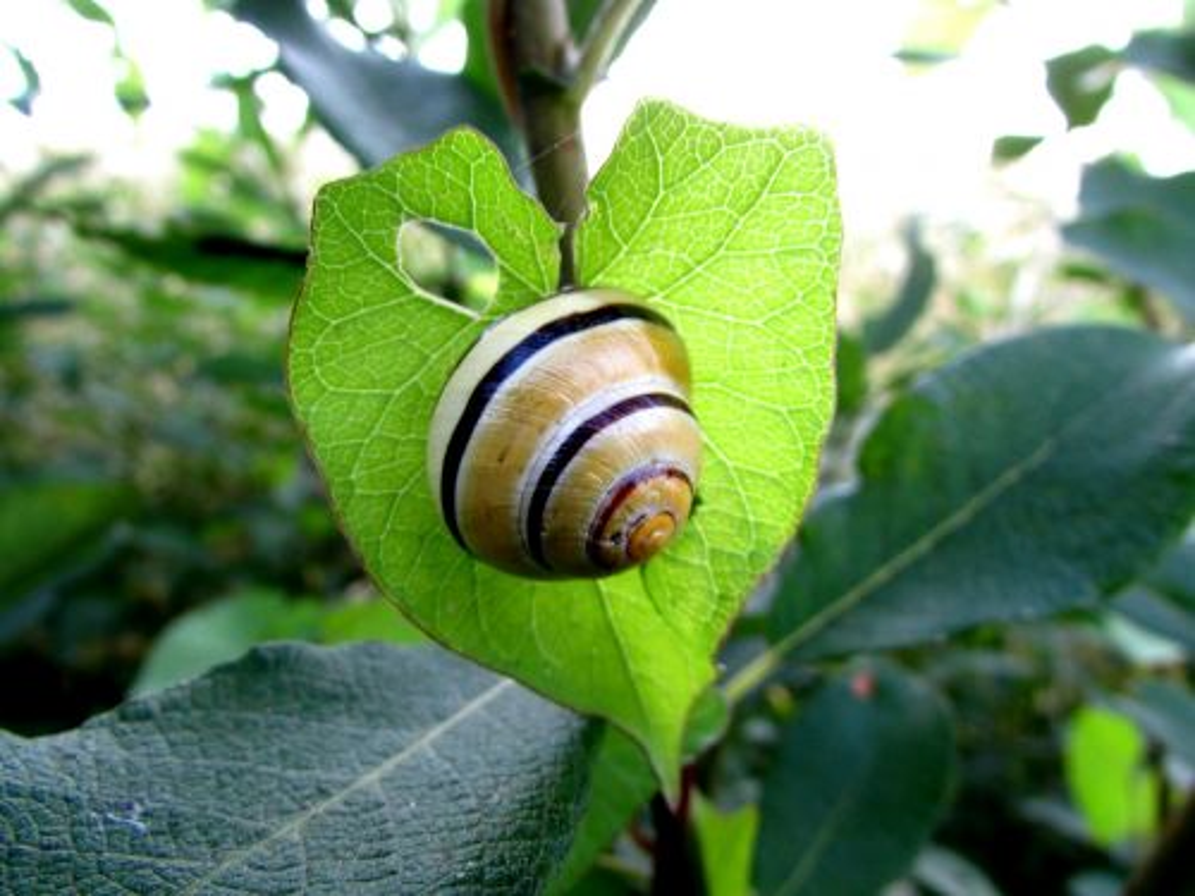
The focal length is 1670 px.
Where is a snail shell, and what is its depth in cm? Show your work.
Position in the image: (567, 438)
Endpoints: (505, 569), (634, 299)
Size in pixels = √((634 − 505)² + (569 − 299)²) = 299 px
Real size ≈ 2.0 cm
Distance from the camera = focal length × real size / size in pixels = 1670 × 2.0 / 299 = 11.2 cm
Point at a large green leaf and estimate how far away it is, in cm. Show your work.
Position in the image: (651, 247)
Endpoints: (507, 672), (660, 103)
Size in pixels = √((660 − 507)² + (672 − 103)²) = 589 px
Real size ≈ 4.0 cm
Distance from the camera = focal length × real size / size in pixels = 1670 × 4.0 / 589 = 11.3 cm
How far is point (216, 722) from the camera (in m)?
0.119
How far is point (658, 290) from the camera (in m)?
0.116
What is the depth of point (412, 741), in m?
0.124
